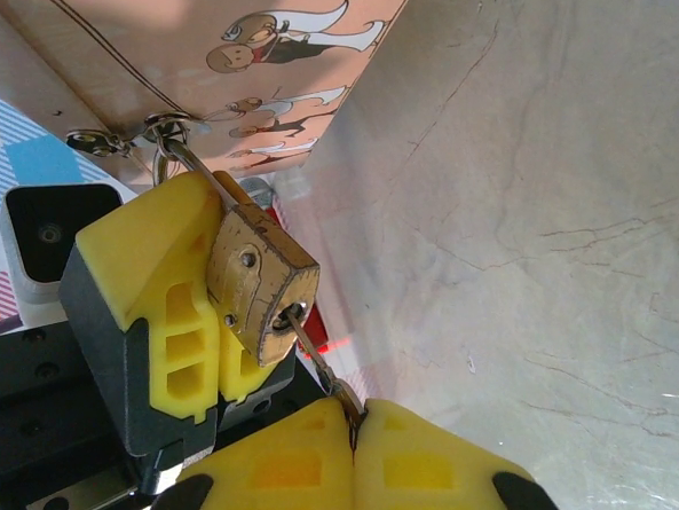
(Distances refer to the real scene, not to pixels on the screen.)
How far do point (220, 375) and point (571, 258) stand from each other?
98 millimetres

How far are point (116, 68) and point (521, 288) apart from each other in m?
0.12

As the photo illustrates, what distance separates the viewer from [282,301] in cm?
9.8

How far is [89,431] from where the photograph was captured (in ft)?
0.43

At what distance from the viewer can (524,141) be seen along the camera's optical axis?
4.35 inches

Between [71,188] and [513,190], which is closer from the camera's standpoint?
[513,190]

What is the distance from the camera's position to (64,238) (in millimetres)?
178

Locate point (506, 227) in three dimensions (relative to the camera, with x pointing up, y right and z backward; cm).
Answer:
(0.8, 4.9, -13.0)

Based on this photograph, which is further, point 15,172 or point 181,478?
point 15,172

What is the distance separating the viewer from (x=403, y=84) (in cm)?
15.9

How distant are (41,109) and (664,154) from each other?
0.421 feet

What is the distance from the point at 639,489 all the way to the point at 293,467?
0.10m

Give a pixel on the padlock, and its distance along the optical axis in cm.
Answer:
(258,282), 10.1 cm

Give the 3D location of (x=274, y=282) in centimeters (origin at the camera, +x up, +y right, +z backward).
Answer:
(-0.6, -1.4, -9.7)

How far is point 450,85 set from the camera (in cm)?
13.2

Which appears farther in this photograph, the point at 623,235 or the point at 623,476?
the point at 623,476

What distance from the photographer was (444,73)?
0.13 metres

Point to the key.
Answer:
[310,350]

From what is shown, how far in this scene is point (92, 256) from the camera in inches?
4.30
